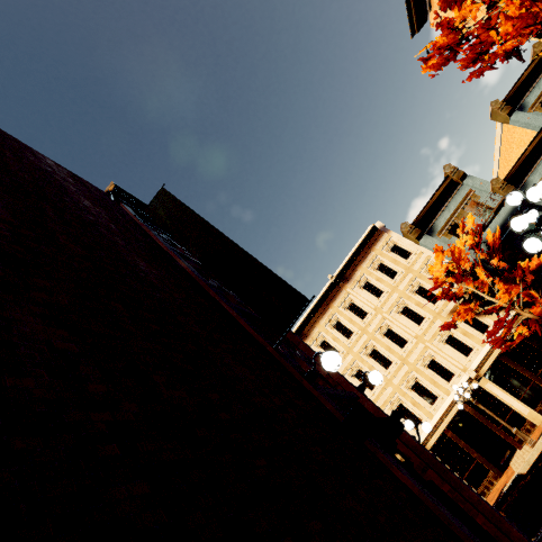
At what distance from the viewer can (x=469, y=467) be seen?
1945cm

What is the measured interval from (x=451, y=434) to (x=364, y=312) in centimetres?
821

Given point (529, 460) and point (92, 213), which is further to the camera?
point (529, 460)

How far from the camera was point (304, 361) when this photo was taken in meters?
7.62

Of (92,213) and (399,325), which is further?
(399,325)

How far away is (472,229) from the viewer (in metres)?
20.5

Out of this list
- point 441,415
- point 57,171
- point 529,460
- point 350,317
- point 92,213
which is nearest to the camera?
point 92,213

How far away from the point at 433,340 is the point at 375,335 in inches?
136

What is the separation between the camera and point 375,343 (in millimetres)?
23591

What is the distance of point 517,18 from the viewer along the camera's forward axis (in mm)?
10050

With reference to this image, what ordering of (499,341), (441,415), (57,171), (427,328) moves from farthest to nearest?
(427,328) → (441,415) → (499,341) → (57,171)

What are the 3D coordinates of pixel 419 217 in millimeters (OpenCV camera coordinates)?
(9890, -3609, 23770)

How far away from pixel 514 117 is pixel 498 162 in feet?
18.4

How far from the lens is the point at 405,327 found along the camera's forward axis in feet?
75.0

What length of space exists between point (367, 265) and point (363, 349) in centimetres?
566

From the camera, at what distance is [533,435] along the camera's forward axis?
18.3m

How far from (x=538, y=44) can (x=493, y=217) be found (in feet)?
42.2

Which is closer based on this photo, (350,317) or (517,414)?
(517,414)

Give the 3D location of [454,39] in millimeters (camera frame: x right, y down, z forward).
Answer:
(6570, -8266, 12376)

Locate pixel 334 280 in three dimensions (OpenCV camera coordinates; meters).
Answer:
(4.48, 0.59, 25.45)

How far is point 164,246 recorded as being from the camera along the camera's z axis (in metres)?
7.90

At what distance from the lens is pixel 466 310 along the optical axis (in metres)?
18.3

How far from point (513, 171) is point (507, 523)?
71.5 ft
